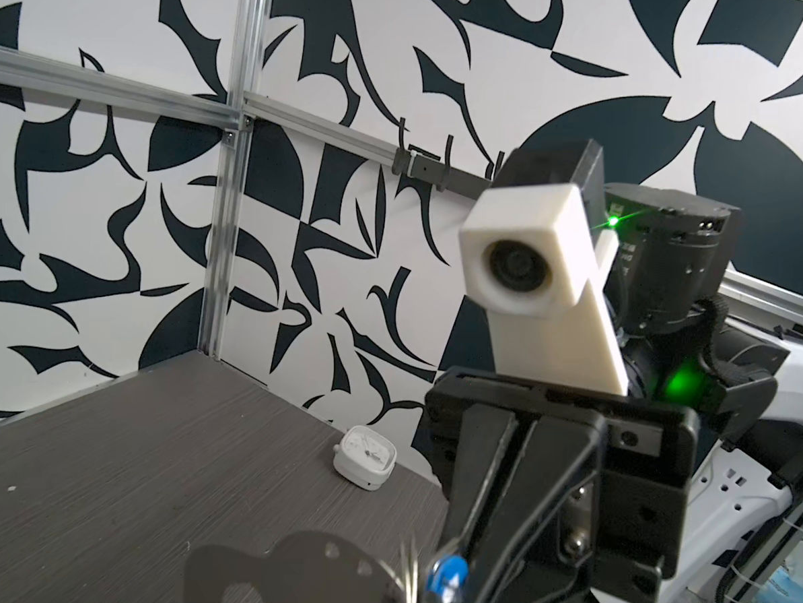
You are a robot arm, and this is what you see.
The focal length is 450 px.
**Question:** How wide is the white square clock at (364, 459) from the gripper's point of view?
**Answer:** Edge to edge, the white square clock at (364, 459) spans 9.4 cm.

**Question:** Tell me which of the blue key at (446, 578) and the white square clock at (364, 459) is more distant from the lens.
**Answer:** Between the blue key at (446, 578) and the white square clock at (364, 459), the one lying at greater depth is the white square clock.

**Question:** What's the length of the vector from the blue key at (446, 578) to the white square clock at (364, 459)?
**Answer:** Straight-line distance, the blue key at (446, 578) to the white square clock at (364, 459): 60.1 cm.

